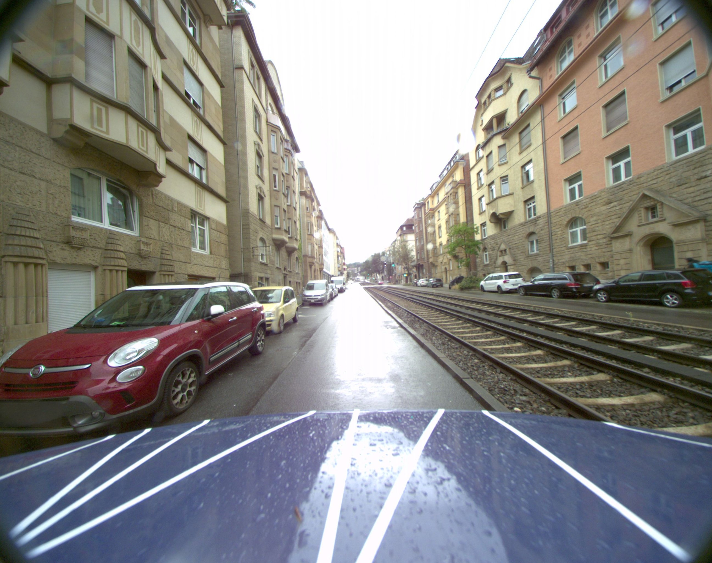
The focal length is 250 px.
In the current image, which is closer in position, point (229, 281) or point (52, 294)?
point (52, 294)

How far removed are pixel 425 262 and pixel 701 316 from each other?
167ft

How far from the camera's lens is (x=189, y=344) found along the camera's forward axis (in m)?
3.34

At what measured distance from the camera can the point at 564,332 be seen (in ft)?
24.4

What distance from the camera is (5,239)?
4.85 metres

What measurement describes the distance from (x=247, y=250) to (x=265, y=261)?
10.1 feet

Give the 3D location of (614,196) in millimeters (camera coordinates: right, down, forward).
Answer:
(15884, -5387, 15480)

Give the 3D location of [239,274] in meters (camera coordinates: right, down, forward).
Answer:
(-7.67, -0.62, 16.25)

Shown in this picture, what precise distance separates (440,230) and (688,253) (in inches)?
1447

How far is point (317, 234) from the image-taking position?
152ft

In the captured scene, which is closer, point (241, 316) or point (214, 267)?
point (241, 316)

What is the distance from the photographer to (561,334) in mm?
6541

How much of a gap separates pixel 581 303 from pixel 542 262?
1052 cm

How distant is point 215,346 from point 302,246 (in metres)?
28.8

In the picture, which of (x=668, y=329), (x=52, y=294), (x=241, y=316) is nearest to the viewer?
(x=241, y=316)

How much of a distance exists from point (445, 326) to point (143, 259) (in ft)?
34.1

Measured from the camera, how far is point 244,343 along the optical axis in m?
4.93

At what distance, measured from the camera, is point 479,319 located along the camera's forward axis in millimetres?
9377

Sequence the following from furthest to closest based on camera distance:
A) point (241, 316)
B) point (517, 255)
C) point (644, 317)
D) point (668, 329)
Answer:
point (517, 255) → point (644, 317) → point (668, 329) → point (241, 316)

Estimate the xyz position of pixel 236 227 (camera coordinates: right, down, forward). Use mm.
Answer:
(-7898, -3716, 16381)

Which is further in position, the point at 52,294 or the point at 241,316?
the point at 52,294

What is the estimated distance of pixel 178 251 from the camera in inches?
380

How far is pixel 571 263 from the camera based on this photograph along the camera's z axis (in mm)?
18706
